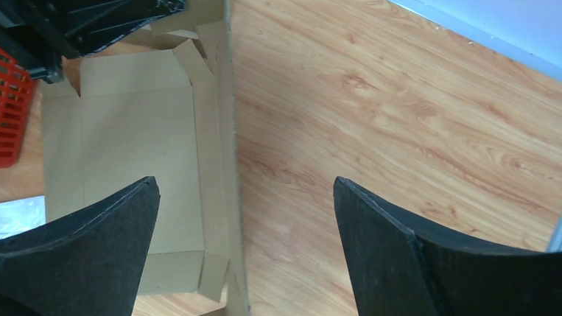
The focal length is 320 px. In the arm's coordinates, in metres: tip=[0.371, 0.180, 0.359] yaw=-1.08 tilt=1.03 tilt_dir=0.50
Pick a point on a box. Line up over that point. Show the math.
Box: at (146, 126)
Spot straight below the gripper: (247, 190)
Error right in the image ≈ -0.161 m
Error up in the image ≈ 0.102 m
Image right, in the arm's axes = (cos(yaw), sin(yaw)) = (cos(-1.08), sin(-1.08)) = (0.471, -0.882)
Image up, in the arm's axes = (-sin(yaw), cos(yaw)) = (0.882, 0.471)
Move = error right × image right + error up × image up = -0.161 × (0.471, -0.882) + 0.102 × (0.882, 0.471) = (0.014, 0.190) m
Goal = tip + move = (0.371, 0.180) + (0.014, 0.190) = (0.385, 0.370) m
Distance to move = √(0.014² + 0.190²) = 0.191 m
Lined up before the move (within 0.02 m)? 0.191 ≥ 0.02, so no
